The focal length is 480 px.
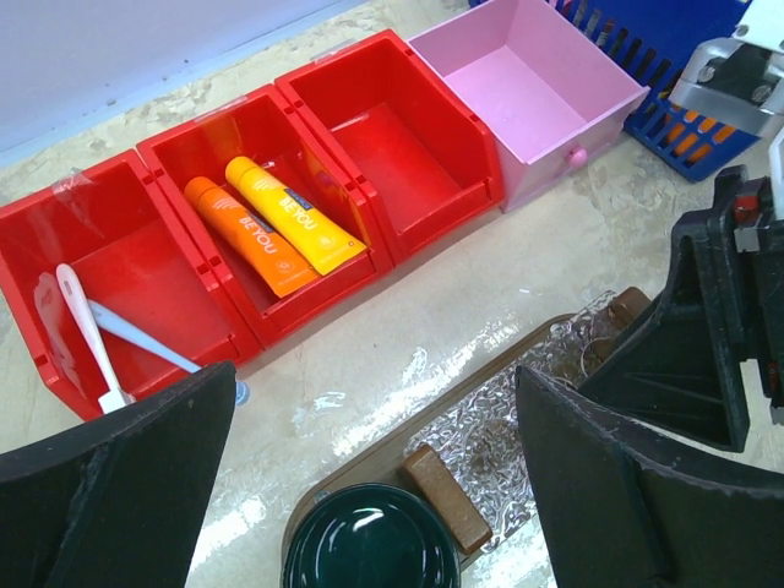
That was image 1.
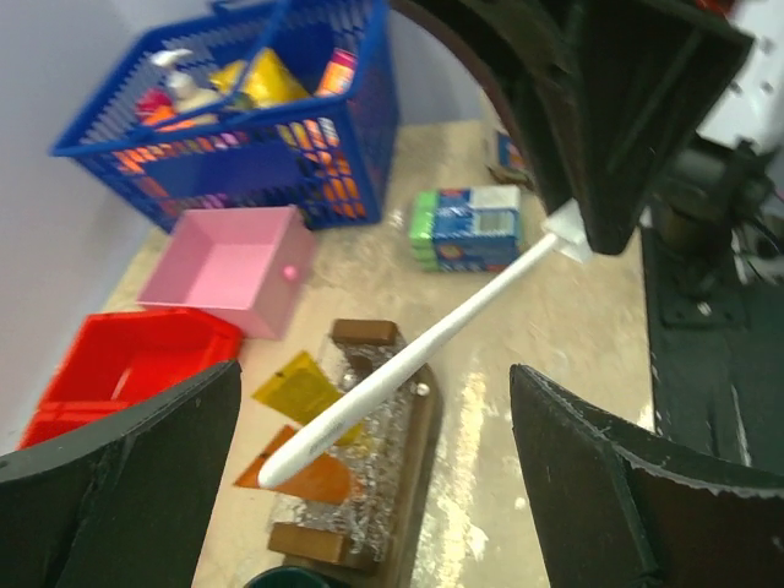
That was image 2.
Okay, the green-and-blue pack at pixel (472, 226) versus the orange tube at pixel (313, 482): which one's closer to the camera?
orange tube

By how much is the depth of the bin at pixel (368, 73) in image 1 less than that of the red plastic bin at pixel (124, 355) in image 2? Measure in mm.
153

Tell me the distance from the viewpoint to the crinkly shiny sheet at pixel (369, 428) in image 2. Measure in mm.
378

